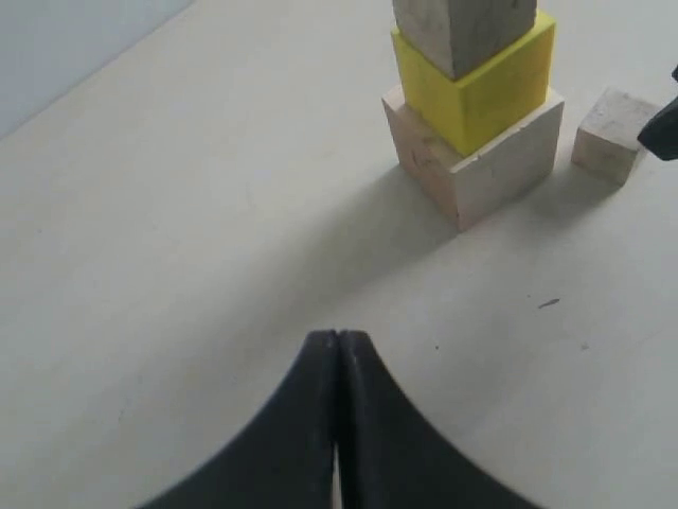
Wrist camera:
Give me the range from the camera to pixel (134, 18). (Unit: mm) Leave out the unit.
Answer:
557
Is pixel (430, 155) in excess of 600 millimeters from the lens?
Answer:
no
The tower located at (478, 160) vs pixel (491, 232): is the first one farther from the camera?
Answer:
no
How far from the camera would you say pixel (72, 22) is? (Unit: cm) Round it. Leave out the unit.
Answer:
52
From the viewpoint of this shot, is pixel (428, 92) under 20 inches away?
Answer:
yes
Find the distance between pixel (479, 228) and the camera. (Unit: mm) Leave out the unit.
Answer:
372
